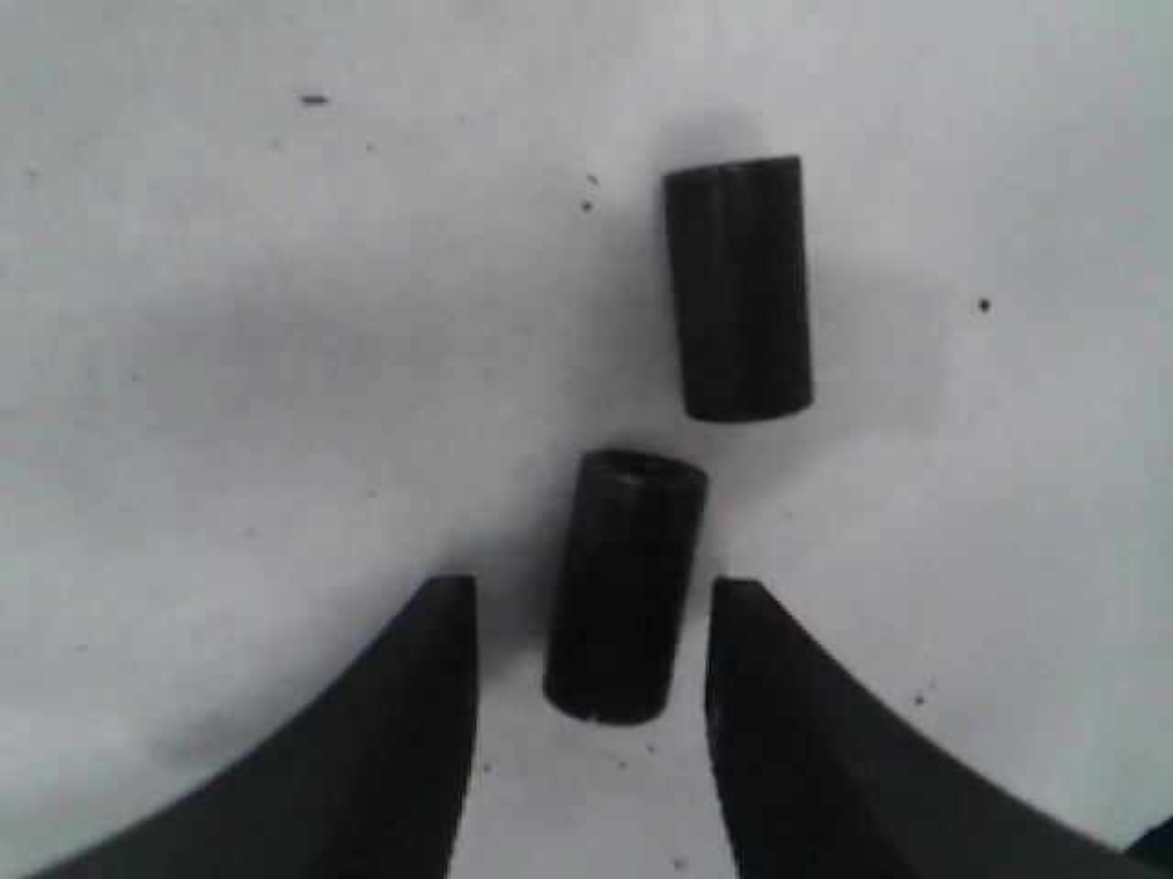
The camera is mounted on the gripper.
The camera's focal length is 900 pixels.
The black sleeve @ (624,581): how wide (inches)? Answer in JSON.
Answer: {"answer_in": 0.7}
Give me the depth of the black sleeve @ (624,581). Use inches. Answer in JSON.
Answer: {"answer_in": 4.6}
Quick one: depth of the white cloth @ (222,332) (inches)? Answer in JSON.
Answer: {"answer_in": 4.3}
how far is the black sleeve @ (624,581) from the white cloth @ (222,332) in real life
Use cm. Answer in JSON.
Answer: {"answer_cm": 5.9}
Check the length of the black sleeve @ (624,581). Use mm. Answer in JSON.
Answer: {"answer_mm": 37}
